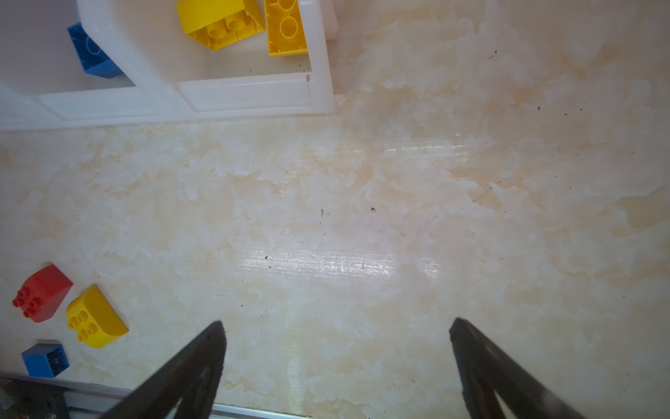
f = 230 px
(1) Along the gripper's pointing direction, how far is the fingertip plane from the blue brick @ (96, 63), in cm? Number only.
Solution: 15.8
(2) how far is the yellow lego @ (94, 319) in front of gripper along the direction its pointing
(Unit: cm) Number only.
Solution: 11.4
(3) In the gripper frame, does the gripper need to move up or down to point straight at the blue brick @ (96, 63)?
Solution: up
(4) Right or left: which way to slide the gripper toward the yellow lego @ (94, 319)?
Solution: left
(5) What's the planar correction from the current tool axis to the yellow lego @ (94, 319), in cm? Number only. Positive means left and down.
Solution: [26.3, 13.5]
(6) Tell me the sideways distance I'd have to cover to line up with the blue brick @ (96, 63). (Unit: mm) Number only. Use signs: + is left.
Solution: 195
